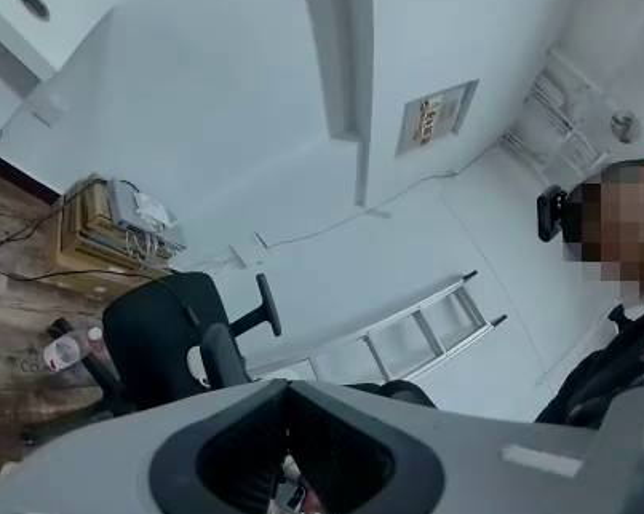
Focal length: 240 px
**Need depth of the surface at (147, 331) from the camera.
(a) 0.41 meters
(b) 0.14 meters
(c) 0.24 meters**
a

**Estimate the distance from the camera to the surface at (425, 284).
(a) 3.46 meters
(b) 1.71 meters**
b

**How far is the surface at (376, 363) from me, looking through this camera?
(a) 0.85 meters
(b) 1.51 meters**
b

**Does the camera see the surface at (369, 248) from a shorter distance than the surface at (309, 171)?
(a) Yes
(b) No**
b

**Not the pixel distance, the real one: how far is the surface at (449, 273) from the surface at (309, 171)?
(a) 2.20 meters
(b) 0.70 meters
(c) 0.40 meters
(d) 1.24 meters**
d

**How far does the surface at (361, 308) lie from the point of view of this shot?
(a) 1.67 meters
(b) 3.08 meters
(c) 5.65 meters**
a

